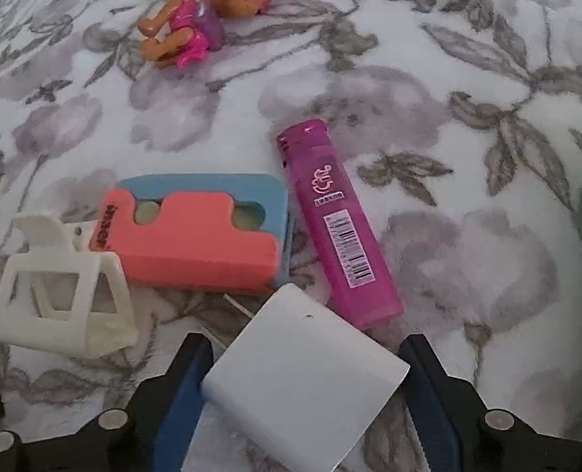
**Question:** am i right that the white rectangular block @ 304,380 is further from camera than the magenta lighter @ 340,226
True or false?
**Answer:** false

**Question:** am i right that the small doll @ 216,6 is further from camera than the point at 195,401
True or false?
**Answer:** true

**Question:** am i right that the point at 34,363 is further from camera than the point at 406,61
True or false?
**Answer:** false

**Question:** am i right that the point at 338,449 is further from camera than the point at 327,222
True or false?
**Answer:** false

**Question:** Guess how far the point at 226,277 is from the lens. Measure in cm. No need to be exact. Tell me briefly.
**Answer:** Roughly 12 centimeters from the viewpoint.

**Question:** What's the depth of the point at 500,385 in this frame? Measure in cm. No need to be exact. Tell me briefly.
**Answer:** The point at 500,385 sits about 11 centimeters away.

